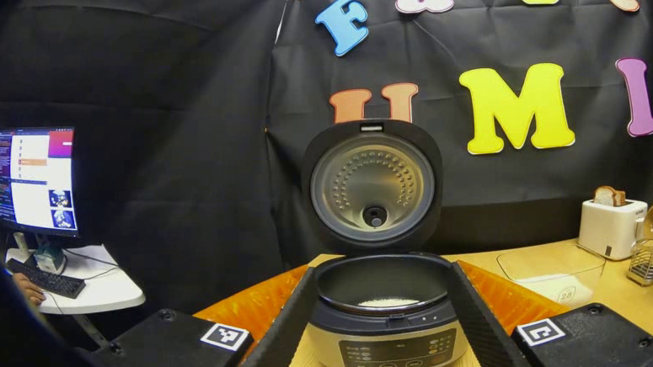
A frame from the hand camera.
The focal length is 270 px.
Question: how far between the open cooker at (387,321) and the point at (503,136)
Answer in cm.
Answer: 64.6

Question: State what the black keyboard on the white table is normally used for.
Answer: Typing on a computer

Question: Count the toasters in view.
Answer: There is one toaster.

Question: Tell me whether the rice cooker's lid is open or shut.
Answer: The rice cooker's lid is open.

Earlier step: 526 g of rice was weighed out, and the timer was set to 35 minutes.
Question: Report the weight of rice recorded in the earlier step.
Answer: The recorded weight of rice was 526 g.

